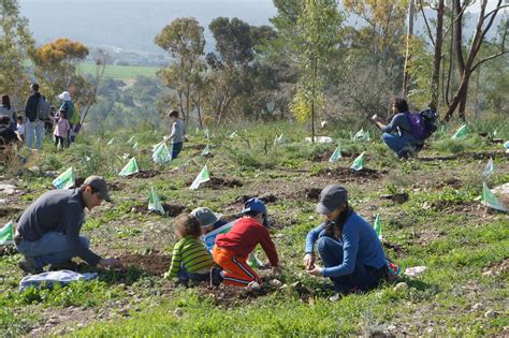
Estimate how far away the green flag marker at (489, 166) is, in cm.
992.2
